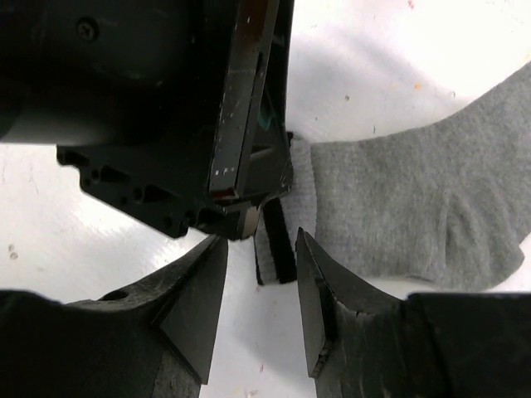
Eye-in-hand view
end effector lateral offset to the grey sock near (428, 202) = right 9.6 cm
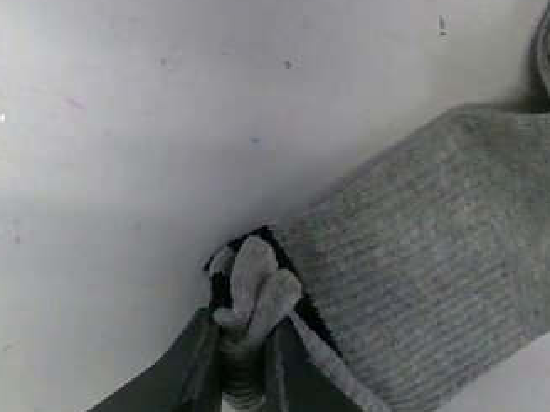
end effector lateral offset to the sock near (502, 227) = right 6.3 cm
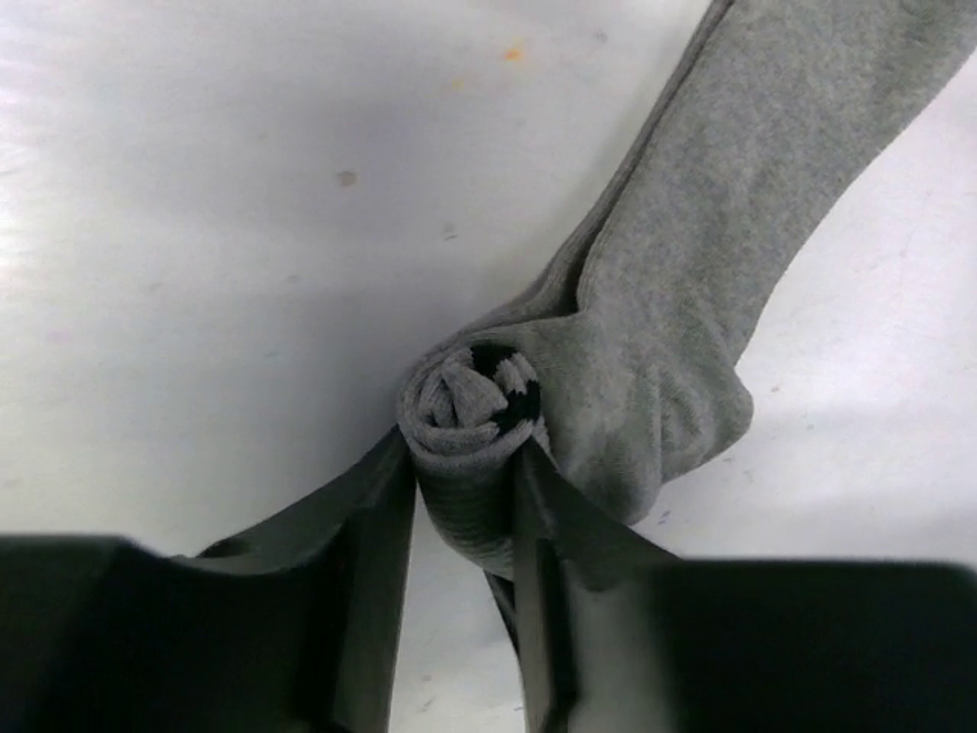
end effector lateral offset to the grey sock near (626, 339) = right 4.4 cm
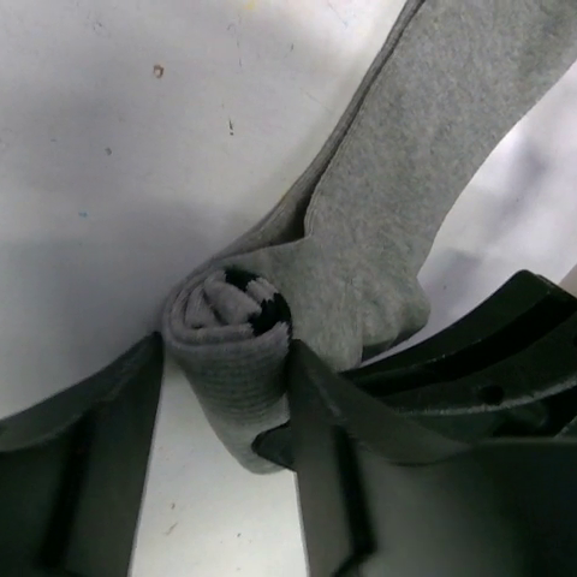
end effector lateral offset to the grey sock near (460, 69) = right 8.4 cm
